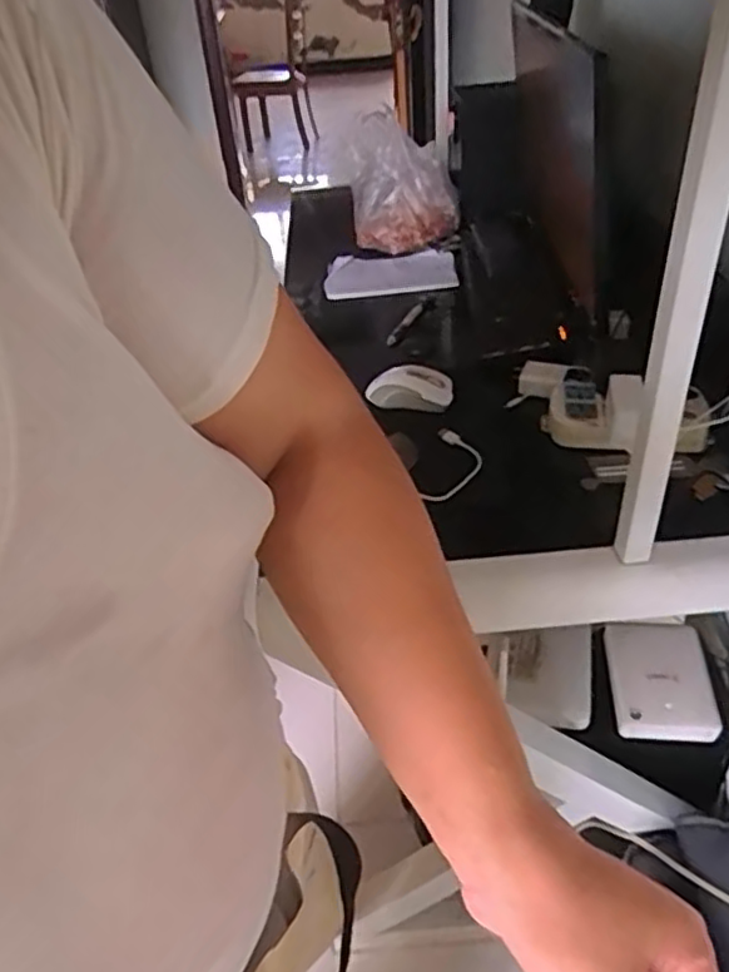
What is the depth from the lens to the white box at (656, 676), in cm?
100.0
